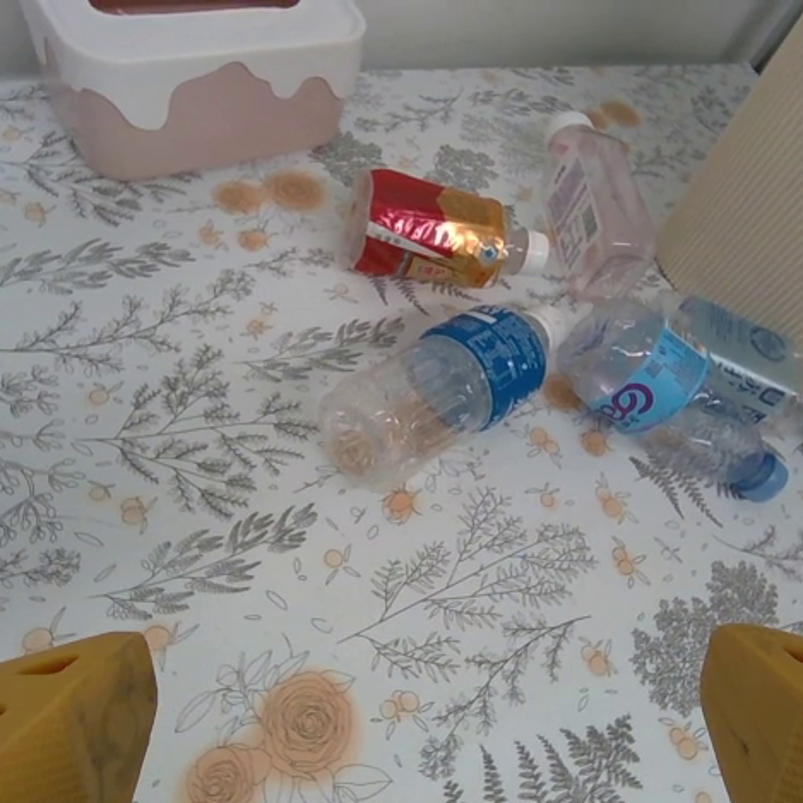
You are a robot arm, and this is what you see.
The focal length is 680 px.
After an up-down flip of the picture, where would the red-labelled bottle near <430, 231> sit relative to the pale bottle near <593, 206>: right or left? left
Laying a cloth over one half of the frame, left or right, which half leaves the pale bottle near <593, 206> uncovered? left
